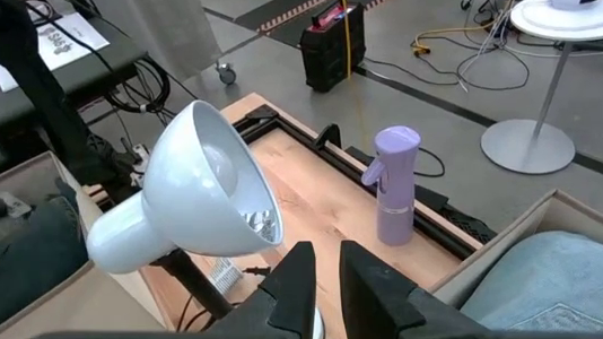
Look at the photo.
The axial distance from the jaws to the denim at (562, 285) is 0.156 m.
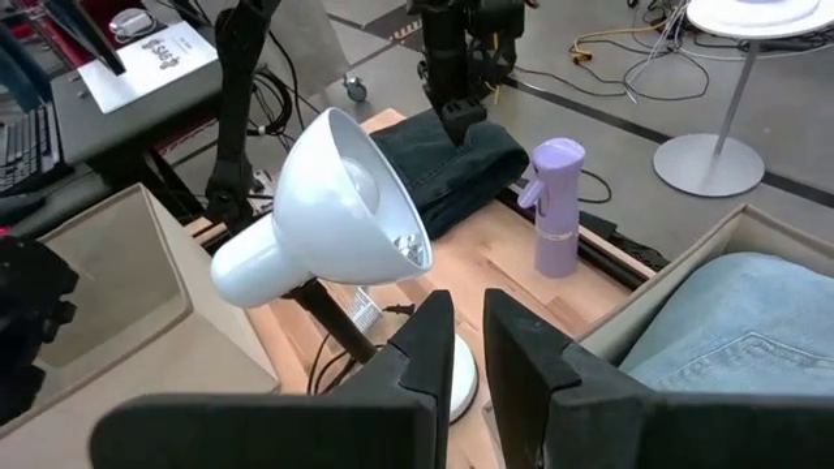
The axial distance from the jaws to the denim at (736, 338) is 0.153 m.
